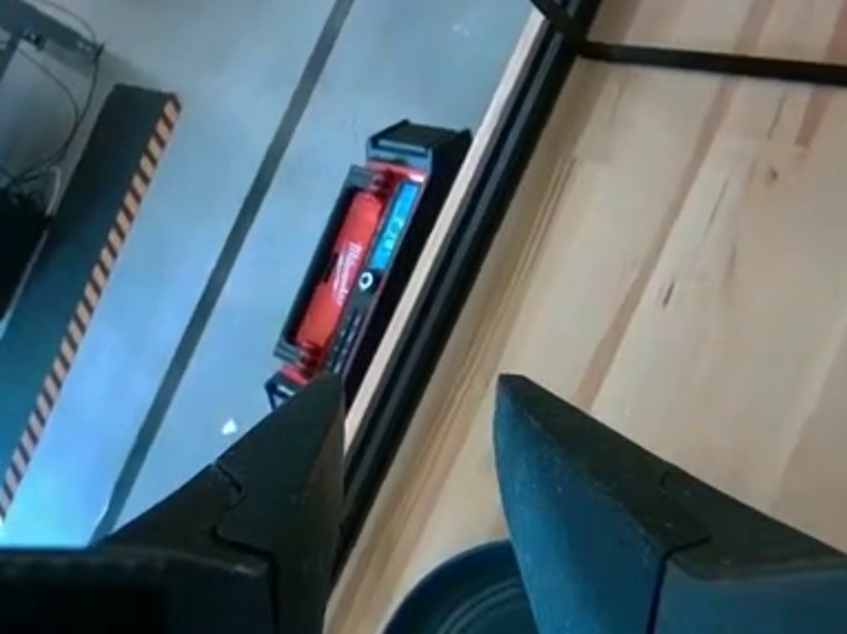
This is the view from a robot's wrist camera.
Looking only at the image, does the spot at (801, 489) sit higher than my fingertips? No
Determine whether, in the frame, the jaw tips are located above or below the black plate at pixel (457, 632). Above
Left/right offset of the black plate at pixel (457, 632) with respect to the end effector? Right 3.7 cm
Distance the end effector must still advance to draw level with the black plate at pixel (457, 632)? ~17.9 cm
